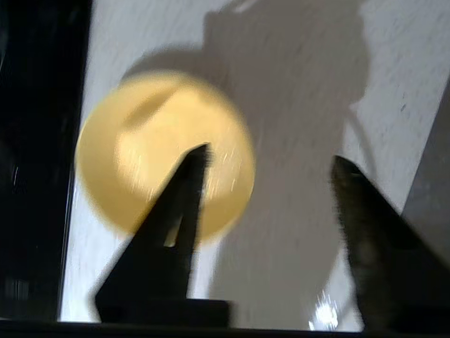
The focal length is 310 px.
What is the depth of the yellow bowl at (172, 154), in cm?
25.1
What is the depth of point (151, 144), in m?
0.26
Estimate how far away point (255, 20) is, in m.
0.25
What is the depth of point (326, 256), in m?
0.29
